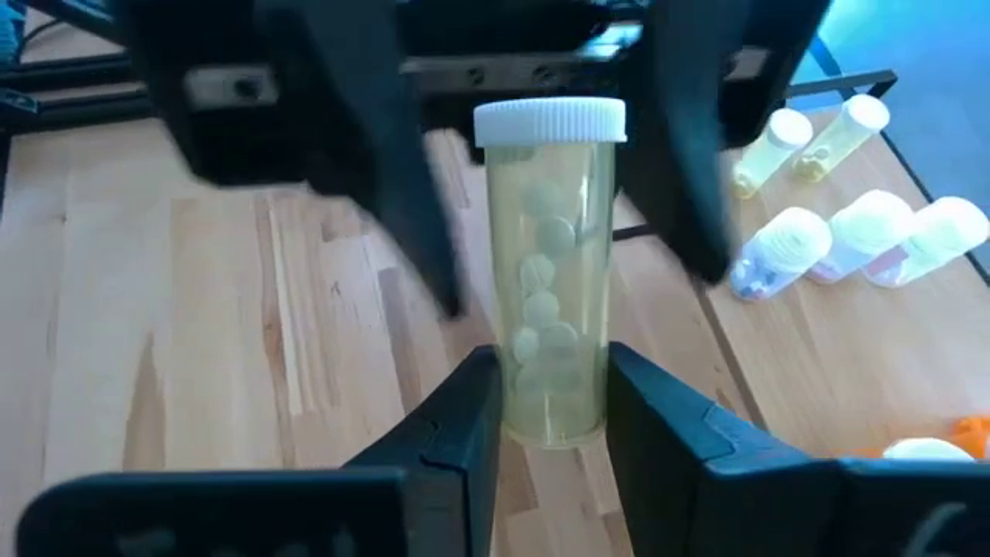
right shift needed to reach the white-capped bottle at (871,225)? yes
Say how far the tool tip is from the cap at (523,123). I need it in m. Around 0.051 m to the cap at (523,123).
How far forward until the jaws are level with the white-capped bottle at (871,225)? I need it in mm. 176 mm along the approach axis.
